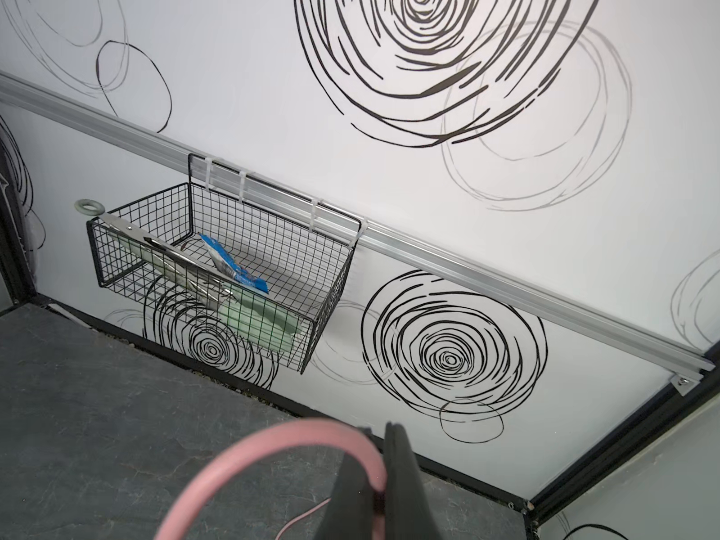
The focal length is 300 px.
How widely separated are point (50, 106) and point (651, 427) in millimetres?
1009

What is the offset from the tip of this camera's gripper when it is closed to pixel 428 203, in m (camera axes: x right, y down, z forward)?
(0.092, -0.136, 0.320)

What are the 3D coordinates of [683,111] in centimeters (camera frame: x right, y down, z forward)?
(34.3, -15.7, 29.9)

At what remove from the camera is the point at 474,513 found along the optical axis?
56.9 centimetres

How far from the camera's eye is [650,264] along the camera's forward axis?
37.2 centimetres

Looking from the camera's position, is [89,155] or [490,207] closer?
[490,207]

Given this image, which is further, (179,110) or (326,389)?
(326,389)

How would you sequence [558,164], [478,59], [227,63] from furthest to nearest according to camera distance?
[227,63]
[558,164]
[478,59]

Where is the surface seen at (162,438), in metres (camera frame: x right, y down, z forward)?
(-0.339, 0.271, 0.540)

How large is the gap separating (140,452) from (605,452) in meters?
0.783

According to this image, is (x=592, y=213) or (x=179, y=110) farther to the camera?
(x=179, y=110)

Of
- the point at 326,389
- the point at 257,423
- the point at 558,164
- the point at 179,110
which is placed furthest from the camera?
the point at 326,389

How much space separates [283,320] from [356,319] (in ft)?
0.662

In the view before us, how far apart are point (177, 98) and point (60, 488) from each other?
553mm

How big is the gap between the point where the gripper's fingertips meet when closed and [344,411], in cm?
61.3

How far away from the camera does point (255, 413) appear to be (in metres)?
0.614

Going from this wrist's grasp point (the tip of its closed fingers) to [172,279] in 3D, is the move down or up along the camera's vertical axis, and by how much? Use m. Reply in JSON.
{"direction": "up", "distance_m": 0.041}

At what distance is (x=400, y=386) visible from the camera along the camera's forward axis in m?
0.590

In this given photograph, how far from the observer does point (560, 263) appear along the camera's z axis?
1.319ft

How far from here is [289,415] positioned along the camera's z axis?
0.626 meters

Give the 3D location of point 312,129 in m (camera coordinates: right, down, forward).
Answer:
(-0.062, -0.179, 0.413)

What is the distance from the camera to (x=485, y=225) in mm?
407

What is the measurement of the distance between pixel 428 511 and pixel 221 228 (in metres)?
0.501

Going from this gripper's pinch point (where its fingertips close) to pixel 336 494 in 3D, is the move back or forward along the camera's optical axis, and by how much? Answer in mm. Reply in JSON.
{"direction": "back", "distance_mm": 28}

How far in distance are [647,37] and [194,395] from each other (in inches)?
32.45

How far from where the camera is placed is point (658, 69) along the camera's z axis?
291mm

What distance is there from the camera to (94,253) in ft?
1.148
